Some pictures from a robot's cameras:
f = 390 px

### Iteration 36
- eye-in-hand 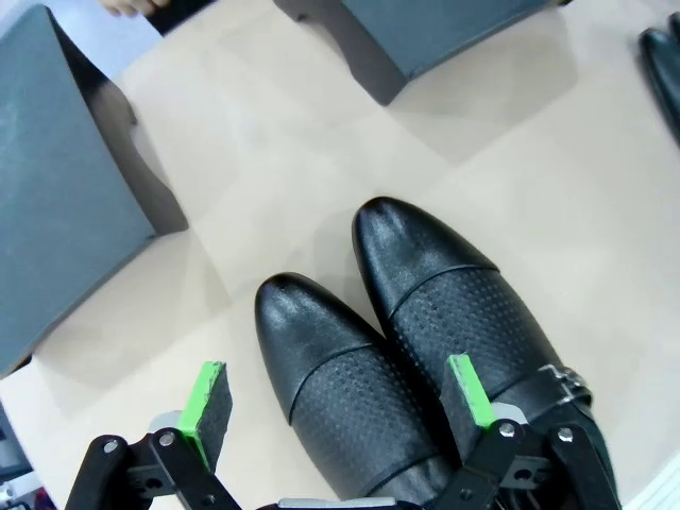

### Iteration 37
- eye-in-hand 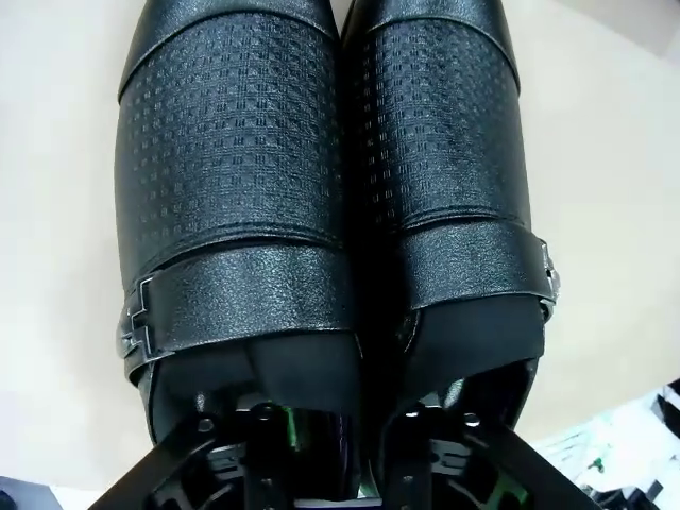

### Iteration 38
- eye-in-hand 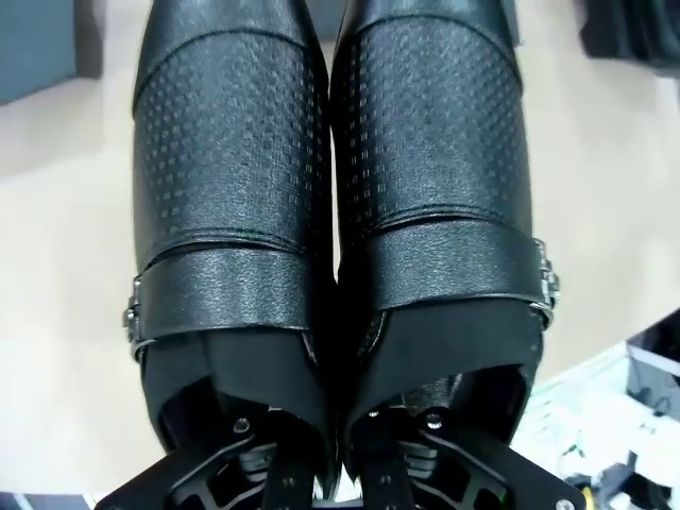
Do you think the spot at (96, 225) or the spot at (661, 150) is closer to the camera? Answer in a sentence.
Between the spot at (96, 225) and the spot at (661, 150), the one more in the foreground is the spot at (96, 225).
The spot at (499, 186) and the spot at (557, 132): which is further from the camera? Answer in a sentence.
Given the spot at (499, 186) and the spot at (557, 132), the farther one from the lens is the spot at (557, 132).
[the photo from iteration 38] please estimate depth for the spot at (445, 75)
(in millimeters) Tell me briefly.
The spot at (445, 75) sits 108 mm from the camera.
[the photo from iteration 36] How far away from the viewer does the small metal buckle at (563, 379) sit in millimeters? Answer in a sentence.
By my estimate, the small metal buckle at (563, 379) is 166 mm from the camera.
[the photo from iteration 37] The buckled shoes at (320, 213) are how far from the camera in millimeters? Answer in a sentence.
Measured from the camera, the buckled shoes at (320, 213) are 100 mm away.
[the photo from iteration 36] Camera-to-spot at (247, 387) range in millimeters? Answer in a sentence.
The camera is separated from the spot at (247, 387) by 262 mm.
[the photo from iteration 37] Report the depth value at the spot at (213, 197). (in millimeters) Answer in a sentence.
The estimated depth of the spot at (213, 197) from the camera is 98 mm.
